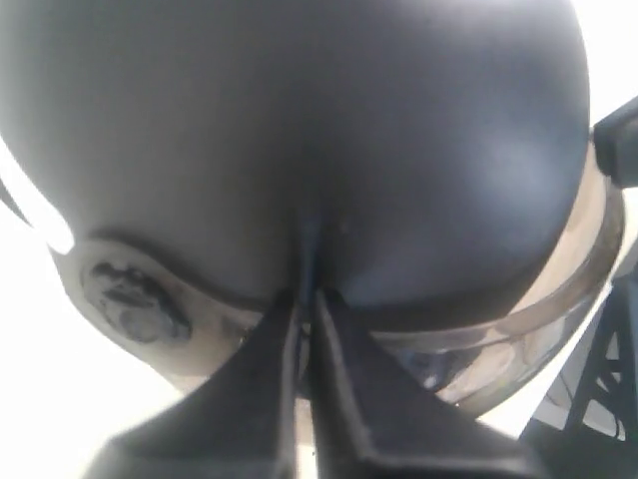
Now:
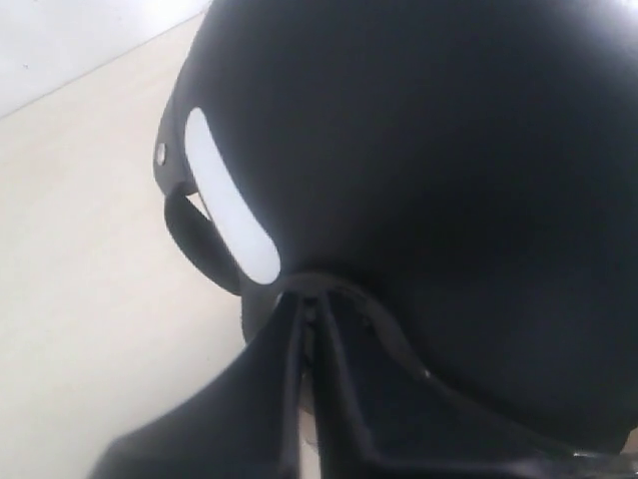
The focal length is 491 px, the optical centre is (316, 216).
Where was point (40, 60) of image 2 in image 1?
out of view
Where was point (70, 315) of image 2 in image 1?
out of view
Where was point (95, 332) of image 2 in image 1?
out of view
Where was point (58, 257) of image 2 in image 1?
out of view
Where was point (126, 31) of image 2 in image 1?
out of view
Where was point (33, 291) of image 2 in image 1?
out of view
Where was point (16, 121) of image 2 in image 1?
out of view
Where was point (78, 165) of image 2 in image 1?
out of view
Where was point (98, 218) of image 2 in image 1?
out of view
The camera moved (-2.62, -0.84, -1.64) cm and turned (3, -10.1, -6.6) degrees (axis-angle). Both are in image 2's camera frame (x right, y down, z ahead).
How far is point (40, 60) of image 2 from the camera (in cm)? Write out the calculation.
Match in image 1: out of view, so can't triangulate
Depth by eye ≈ 54.9 cm
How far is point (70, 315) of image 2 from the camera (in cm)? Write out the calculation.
Match in image 1: out of view, so can't triangulate
Depth by eye ≈ 49.4 cm
